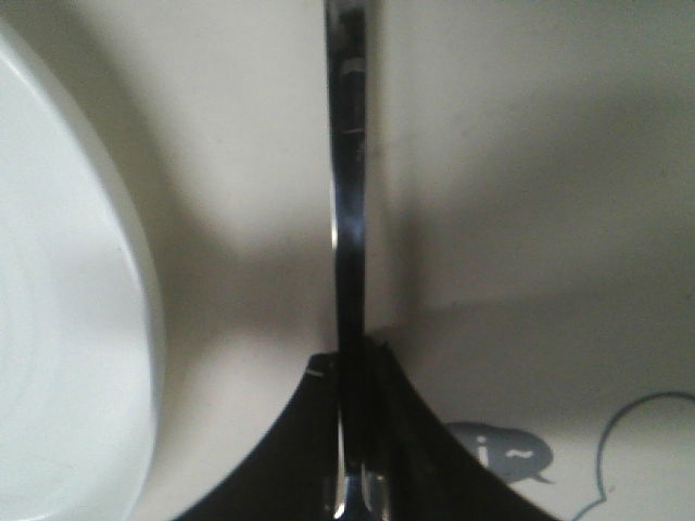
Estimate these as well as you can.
the point at (x=328, y=73) depth estimate (mm): 105
the point at (x=509, y=210) camera depth (mm): 110
the point at (x=264, y=39) distance to camera (mm): 106
